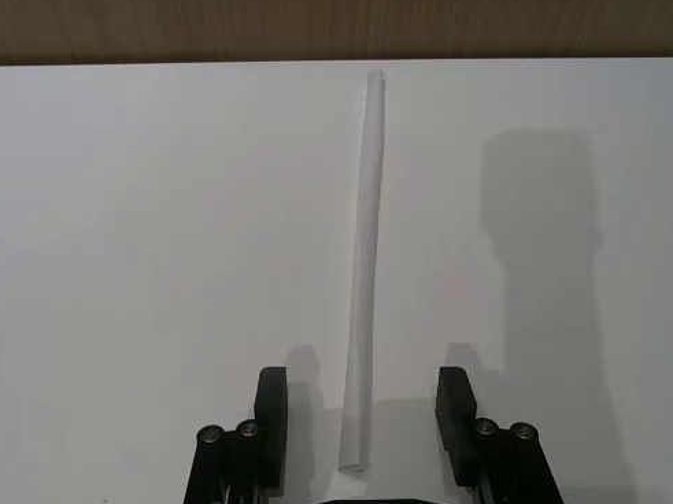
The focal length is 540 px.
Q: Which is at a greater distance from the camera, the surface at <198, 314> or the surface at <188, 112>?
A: the surface at <188, 112>
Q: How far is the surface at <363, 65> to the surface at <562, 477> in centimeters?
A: 23.1 cm
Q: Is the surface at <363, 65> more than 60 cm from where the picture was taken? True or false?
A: false
